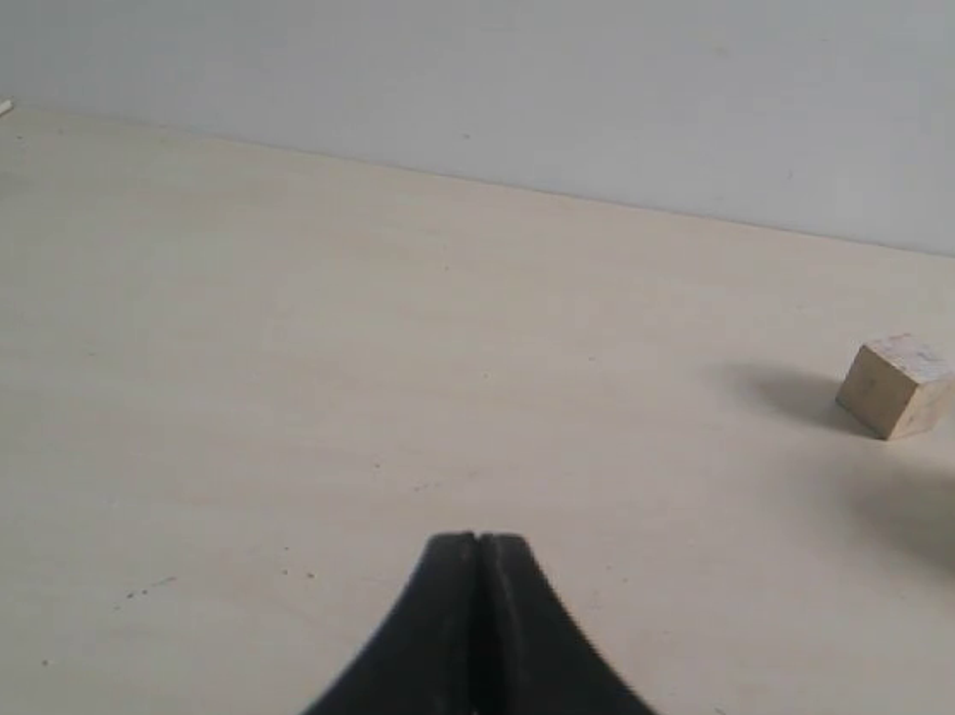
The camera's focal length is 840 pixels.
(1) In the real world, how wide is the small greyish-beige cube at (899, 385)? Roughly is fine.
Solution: 0.06m
